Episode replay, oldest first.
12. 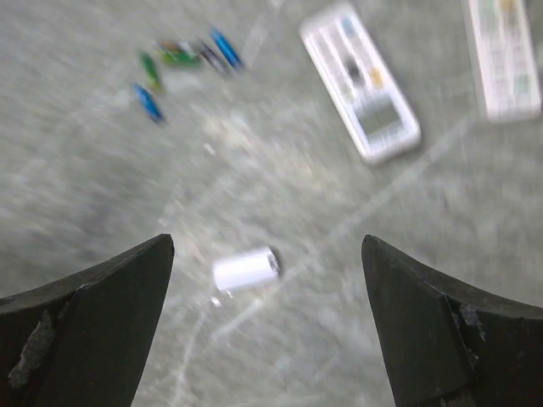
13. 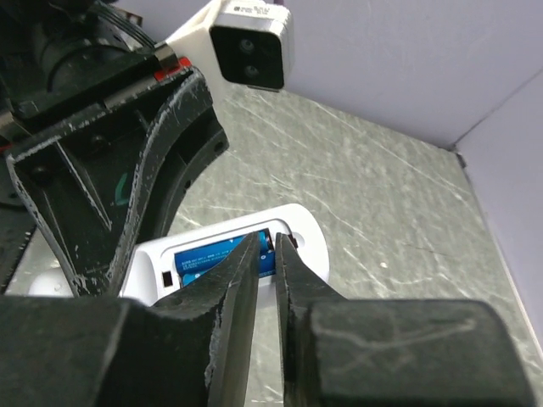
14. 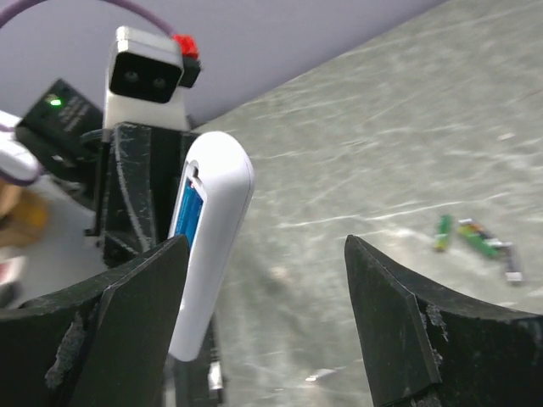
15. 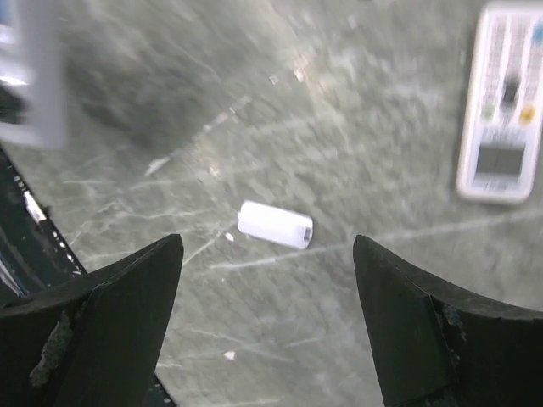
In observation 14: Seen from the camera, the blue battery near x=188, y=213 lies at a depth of 166 millimetres.
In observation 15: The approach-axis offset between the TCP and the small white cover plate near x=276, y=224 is 78 millimetres.
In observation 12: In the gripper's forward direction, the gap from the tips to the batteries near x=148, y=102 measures 210 millimetres.
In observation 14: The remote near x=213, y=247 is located 27 millimetres from the end effector's fingertips.
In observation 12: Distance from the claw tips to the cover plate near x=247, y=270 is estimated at 151 millimetres.
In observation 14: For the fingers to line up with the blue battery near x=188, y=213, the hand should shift 39 millimetres to the left.
